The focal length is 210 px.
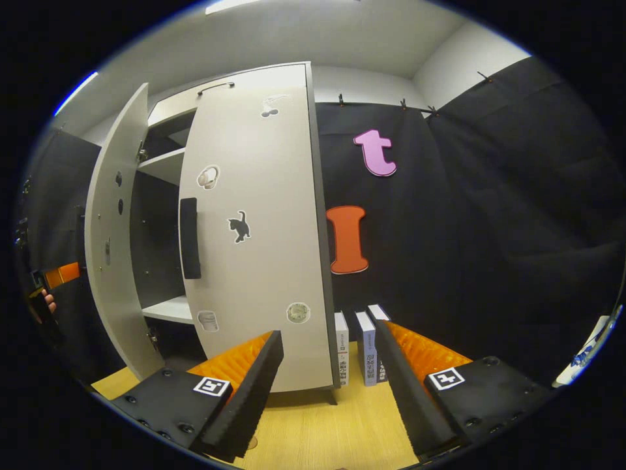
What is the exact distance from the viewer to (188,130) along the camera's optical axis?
51.0 cm

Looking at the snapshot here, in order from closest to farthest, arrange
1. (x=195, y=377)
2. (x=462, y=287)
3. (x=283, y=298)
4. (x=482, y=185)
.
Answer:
(x=195, y=377), (x=283, y=298), (x=482, y=185), (x=462, y=287)

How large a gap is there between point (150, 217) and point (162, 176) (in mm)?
151

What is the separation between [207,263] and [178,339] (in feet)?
1.52

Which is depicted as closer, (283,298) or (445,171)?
(283,298)

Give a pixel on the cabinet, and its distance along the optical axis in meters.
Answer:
(163, 241), 0.558 meters

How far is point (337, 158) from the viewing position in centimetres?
83.1

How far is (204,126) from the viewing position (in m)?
0.37

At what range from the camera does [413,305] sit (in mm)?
828

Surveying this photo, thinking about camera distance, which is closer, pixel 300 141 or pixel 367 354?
pixel 300 141

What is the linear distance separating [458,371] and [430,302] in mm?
955

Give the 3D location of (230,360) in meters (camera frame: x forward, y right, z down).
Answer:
(0.093, -0.049, 0.082)

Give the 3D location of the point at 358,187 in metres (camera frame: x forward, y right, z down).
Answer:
(0.833, 0.190, -0.227)

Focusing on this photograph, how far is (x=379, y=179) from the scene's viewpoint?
837 millimetres

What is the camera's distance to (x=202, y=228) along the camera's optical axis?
34.4 centimetres

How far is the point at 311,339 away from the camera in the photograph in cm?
34.2

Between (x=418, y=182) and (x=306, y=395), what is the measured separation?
3.431 feet

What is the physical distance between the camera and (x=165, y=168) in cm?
45.9
